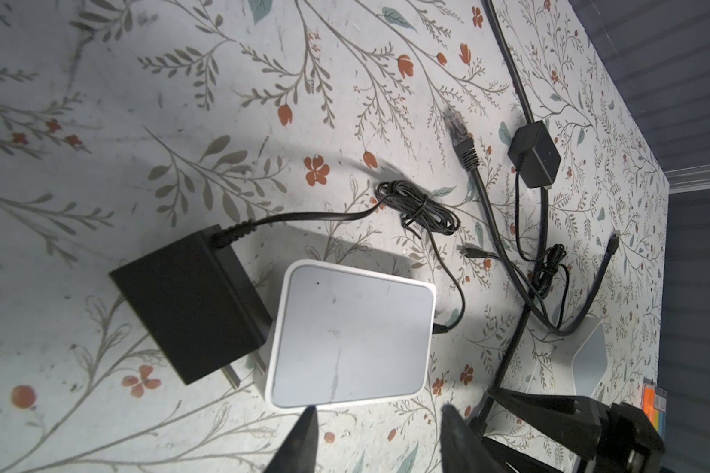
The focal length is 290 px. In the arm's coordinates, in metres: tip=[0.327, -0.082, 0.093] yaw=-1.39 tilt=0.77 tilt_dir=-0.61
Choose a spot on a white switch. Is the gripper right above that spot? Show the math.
White switch: at (349, 334)
Where the gripper would land: (306, 373)
Offset right in the image ≈ 0.024 m
Offset up in the image ≈ 0.015 m
Image right, in the arm's axes = (cos(yaw), sin(yaw)) = (cos(-1.39), sin(-1.39)) = (0.180, -0.984)
Image up, in the arm's axes = (-sin(yaw), cos(yaw)) = (0.984, 0.180)
Move = offset right · image right + offset up · image up = 0.024 · (0.180, -0.984) + 0.015 · (0.984, 0.180) = (0.019, -0.021) m
Target = tip + move = (0.327, -0.082) + (0.019, -0.021) = (0.346, -0.103) m
Length of the move = √(0.019² + (-0.021)²) = 0.028 m
Lined up (within 0.02 m)? 0.028 ≥ 0.02, so no
